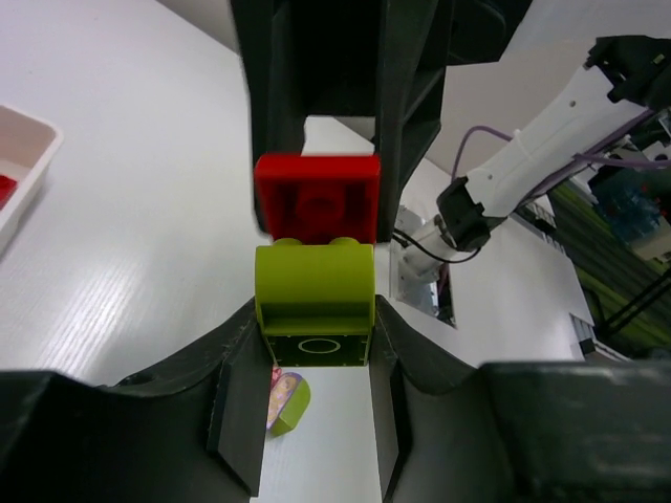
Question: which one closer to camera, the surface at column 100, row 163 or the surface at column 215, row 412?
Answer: the surface at column 215, row 412

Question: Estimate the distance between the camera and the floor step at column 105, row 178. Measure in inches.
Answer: not in view

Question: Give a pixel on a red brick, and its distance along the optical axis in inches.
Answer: column 318, row 197, 4.3in

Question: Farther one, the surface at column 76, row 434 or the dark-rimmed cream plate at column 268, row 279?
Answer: no dark-rimmed cream plate in this image

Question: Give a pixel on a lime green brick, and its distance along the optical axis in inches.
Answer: column 315, row 305, 4.5in

